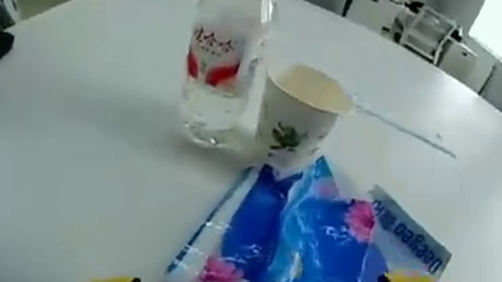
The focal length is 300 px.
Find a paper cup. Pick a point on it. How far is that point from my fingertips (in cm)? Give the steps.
Where the fingertips would meet: at (254, 265), depth ≈ 12.4 cm
Paper cup: at (308, 112), depth ≈ 20.7 cm
Forward = object depth − fingertip depth = 20.7 − 12.4 = 8.3 cm
Right of the fingertips ≈ 3.7 cm
Down from the fingertips ≈ -7.8 cm
Total distance = √(forward² + right² + down²) = √(8.3² + 3.7² + (-7.8)²) = 12.0 cm
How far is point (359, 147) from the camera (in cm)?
33.6
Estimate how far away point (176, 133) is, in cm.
25.9
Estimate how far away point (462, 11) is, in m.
3.454
